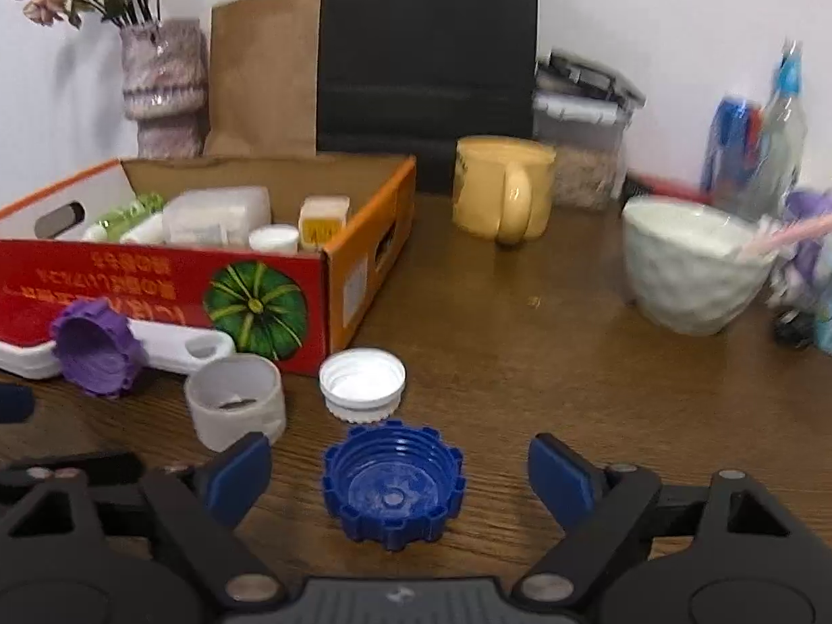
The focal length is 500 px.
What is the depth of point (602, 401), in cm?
25.2
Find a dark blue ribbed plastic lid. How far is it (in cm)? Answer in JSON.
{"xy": [393, 494], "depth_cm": 18.6}
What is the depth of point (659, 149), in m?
0.583
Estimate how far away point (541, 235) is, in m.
0.460
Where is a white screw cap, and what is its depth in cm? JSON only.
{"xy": [362, 379], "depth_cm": 24.0}
